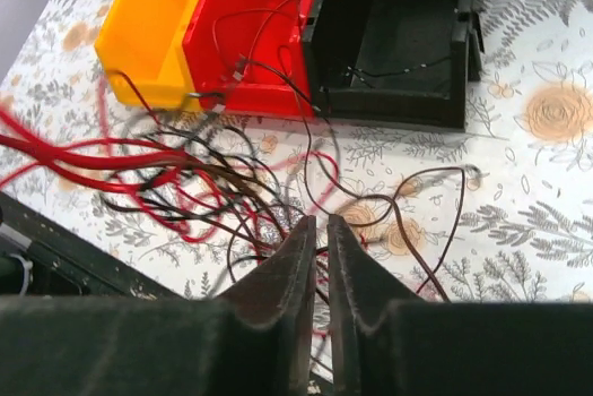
<question>Determine whether the black open-topped plastic bin at pixel (394, 15) is within 5.3 inches of the end-effector fingertips. (Y/N)</question>
<answer>N</answer>
<question>Tell me whether the yellow bin at pixel (138, 43) is left or right of the end effector.</question>
<answer>Left</answer>
<question>How far must the end effector move forward until its tips are level with the yellow bin at pixel (138, 43)?</question>
<answer>12.8 inches</answer>
